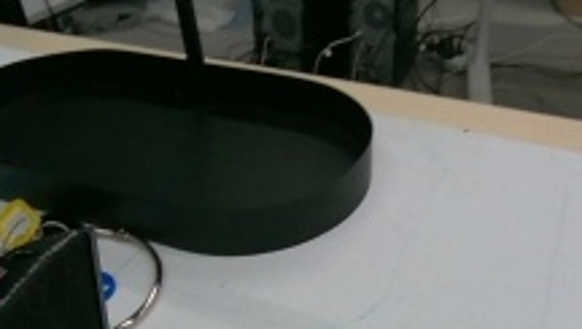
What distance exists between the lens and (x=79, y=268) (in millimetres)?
85

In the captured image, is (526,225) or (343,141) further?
(343,141)

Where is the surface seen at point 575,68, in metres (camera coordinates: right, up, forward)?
(0.982, 0.328, 2.010)

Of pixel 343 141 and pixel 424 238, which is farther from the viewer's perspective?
pixel 343 141

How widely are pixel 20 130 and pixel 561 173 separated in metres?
0.369

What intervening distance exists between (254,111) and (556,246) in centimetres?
22.8

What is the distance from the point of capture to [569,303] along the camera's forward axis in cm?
26.1

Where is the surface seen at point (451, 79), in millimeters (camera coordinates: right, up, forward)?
(539, 281, 1977)

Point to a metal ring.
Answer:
(133,273)

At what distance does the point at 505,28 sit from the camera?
2.369 meters

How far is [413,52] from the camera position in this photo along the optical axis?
203.0cm

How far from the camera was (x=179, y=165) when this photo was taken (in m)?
0.380

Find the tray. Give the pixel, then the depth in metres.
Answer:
(154, 152), 0.395 metres

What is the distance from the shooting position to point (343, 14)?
1.911 metres

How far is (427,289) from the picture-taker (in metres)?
0.275

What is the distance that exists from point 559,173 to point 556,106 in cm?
159.5

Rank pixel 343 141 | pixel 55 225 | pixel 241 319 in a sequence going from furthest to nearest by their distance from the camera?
pixel 343 141, pixel 55 225, pixel 241 319

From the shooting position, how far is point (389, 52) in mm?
1828

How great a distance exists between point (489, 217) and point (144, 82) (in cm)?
28.2

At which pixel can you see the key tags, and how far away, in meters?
[17, 227], 0.325 meters
